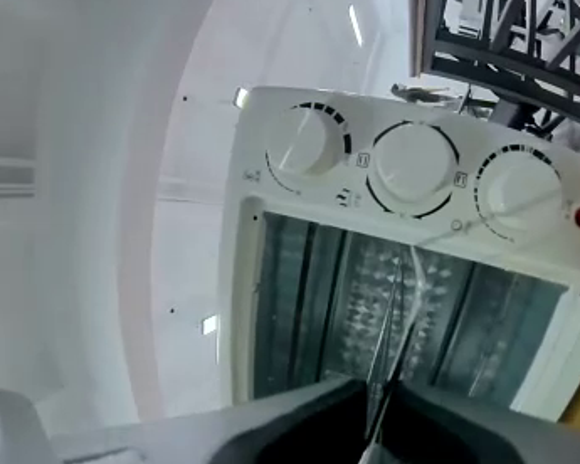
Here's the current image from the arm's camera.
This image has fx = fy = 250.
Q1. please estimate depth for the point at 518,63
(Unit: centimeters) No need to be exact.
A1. The z-distance from the camera to the point at 518,63 is 46 cm.

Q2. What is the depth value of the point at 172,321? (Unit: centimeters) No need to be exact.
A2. The point at 172,321 sits 314 cm from the camera.

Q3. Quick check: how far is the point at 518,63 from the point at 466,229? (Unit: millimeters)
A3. Measured in 3D, the distance from the point at 518,63 to the point at 466,229 is 798 mm.

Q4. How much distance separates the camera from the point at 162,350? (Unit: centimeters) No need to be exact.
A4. Measured from the camera, the point at 162,350 is 301 cm away.

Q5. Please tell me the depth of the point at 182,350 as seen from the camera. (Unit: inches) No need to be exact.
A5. The point at 182,350 lies at roughly 128 in from the camera.

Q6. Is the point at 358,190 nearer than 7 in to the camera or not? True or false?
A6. True.

